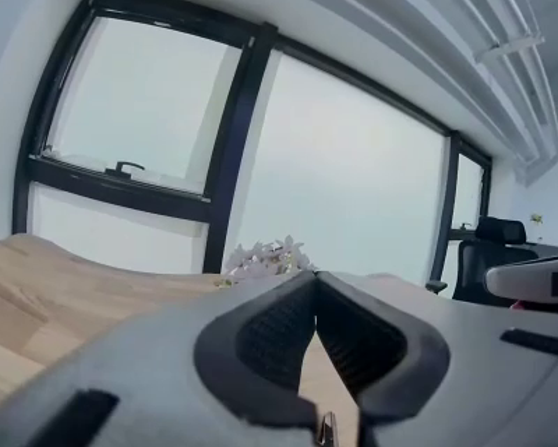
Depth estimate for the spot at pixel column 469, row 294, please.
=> I'd say 100.8 cm.
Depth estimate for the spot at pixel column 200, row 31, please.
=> I'd say 67.5 cm.
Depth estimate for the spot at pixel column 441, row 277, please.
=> I'd say 155.6 cm.
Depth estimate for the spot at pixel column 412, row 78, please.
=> I'd say 83.8 cm.
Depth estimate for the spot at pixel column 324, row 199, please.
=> I'd say 110.7 cm.
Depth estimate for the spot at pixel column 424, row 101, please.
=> I'd say 102.4 cm.
